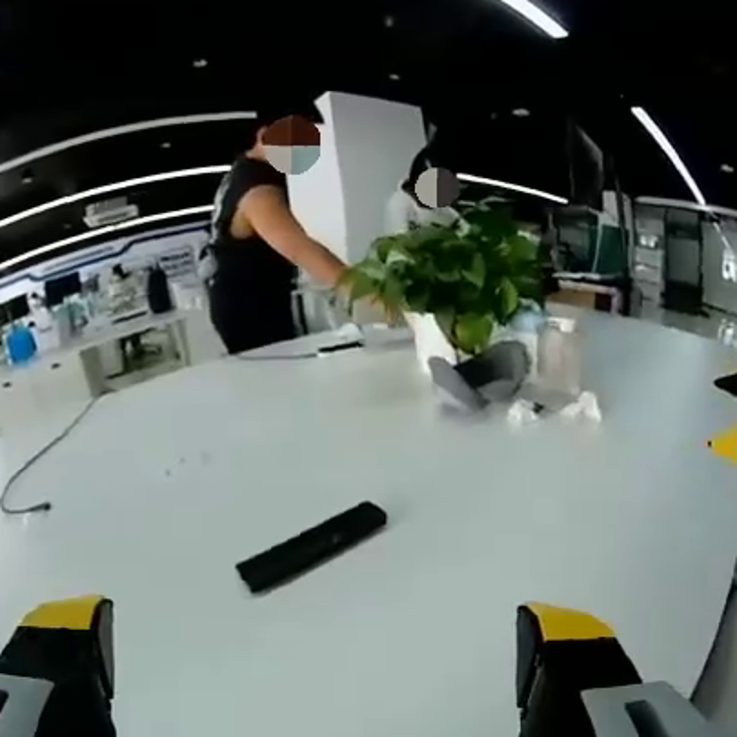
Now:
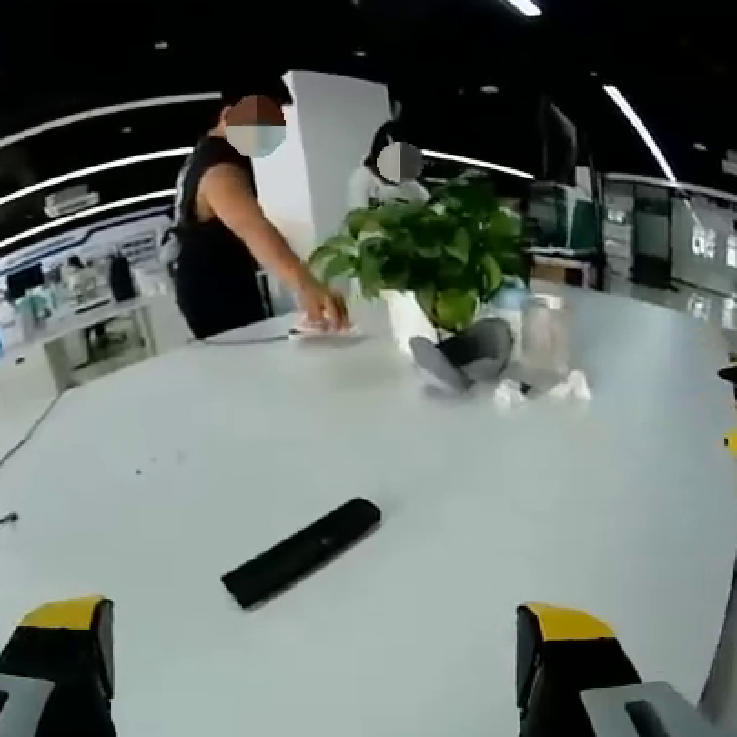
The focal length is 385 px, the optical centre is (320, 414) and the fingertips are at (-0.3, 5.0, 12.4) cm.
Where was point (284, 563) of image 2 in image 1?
[295, 555]
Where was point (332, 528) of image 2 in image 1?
[342, 526]
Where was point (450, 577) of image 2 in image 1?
[447, 577]
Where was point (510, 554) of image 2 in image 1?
[507, 559]
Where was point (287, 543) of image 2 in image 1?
[300, 538]
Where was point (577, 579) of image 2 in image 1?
[578, 585]
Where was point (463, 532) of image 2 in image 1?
[464, 537]
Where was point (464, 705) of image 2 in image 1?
[464, 702]
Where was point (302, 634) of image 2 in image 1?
[305, 620]
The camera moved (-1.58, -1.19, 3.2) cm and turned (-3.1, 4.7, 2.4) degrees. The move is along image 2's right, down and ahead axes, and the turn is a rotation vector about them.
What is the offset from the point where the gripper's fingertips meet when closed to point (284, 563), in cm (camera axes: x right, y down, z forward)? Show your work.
Match in image 1: (295, 555)
Lens distortion: small
Without the rotation = (295, 555) rotated by (3.1, -4.7, -2.4) degrees = (269, 534)
Disparity in y = 534 - 563 = -29 px
Pixels from centre = 534 - 414 = 120 px
Depth = (focal length * move down - pixels from centre * move ahead) / disparity = (385 * (-1.19) - 120 * 3.2) / (-29) = (-458.15 - 384) / (-29) = -842.15 / (-29) = 29.0 cm
Right of the camera ≈ -2.9 cm
Down from the camera ≈ 11.9 cm
From the fingertips = (right, down, depth) - fingertips = (-2.9, 11.9, 29.0) - (-0.3, 5.0, 12.4) = (-2.6, 6.9, 16.6) cm
Between the fingers? no
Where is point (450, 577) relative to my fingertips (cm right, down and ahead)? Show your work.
Match in image 1: (447, 577)
Lens distortion: noticeable, but triangulation still works here
Without the rotation = (447, 577) rotated by (3.1, -4.7, -2.4) degrees = (417, 545)
Disparity in x = 417 - 450 = -33 px
Pixels from centre = 417 - 320 = 97 px
Depth = (focal length * move right - pixels from centre * move ahead) / disparity = (385 * (-1.58) - 97 * 3.2) / (-33) = (-608.3 - 310.4) / (-33) = -918.7 / (-33) = 27.8 cm
Right of the camera ≈ 10.4 cm
Down from the camera ≈ 13.2 cm
From the fingertips = (right, down, depth) - fingertips = (10.4, 13.2, 27.8) - (-0.3, 5.0, 12.4) = (10.7, 8.2, 15.4) cm
Between the fingers? no
